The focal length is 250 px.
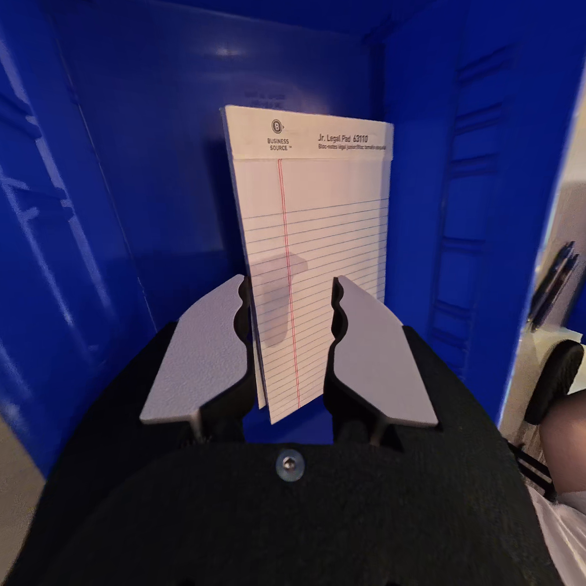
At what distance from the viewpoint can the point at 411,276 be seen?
19.0cm

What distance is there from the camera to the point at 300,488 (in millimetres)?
46

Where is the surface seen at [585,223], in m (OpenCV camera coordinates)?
(0.456, -0.108, 0.384)

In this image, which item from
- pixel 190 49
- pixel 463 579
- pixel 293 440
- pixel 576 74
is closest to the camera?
pixel 463 579

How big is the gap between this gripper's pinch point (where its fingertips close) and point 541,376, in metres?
0.617

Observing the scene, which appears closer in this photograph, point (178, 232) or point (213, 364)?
point (213, 364)

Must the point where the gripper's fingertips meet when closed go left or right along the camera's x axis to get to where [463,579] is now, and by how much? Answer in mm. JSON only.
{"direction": "right", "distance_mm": 27}

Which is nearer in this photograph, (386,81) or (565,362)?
(386,81)

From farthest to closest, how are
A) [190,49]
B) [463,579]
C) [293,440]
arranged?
[293,440], [190,49], [463,579]

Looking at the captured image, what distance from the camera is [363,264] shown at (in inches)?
7.49

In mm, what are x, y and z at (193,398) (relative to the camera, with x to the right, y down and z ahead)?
(-26, 28, 66)

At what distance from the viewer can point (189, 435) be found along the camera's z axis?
6.1 centimetres

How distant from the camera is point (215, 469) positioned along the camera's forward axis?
48 mm

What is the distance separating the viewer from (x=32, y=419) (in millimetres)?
55

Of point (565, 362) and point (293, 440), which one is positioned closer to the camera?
point (293, 440)

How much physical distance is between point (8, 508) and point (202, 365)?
0.623 feet

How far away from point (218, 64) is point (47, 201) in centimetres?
11.3

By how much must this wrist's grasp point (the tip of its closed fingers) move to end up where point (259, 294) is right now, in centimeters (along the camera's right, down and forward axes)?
(-1.9, 0.8, 0.4)

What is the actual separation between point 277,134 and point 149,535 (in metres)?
0.146

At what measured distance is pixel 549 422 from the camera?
49.2 centimetres

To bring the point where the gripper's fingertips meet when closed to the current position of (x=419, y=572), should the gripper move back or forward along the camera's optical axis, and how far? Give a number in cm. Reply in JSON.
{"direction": "back", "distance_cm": 10.7}

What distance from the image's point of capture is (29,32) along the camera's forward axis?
0.259ft

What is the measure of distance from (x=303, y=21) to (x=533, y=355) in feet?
1.913

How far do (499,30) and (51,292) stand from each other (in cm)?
20.8

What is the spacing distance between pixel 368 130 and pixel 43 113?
156 millimetres

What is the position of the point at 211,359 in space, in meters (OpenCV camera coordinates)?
(-0.025, 0.021, 0.077)

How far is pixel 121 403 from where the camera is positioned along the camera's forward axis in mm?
64
